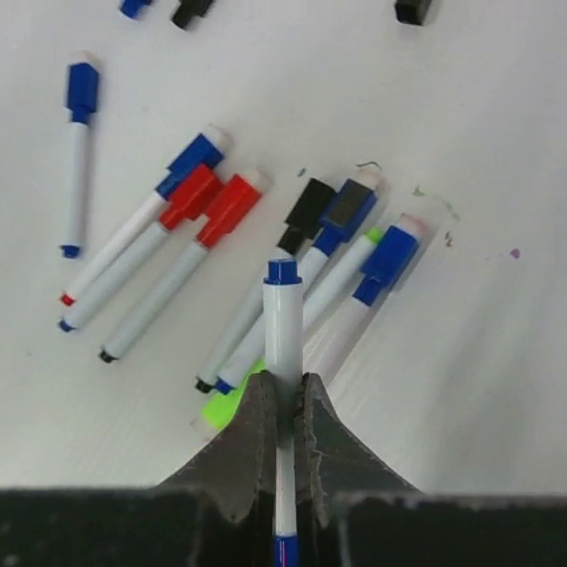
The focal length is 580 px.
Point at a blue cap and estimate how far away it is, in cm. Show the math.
Position in the image: (201, 153)
Endpoints: (162, 197), (213, 144)
Size in the image = √((213 − 162)² + (197 − 144)²) = 74 px
Actual size ≈ 3.4 cm
Distance = focal length × actual size ÷ size in the image = 580 × 3.4 ÷ 74 = 26.6 cm
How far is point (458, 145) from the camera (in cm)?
24.0
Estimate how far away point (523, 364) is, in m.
0.217
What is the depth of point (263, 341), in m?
0.236
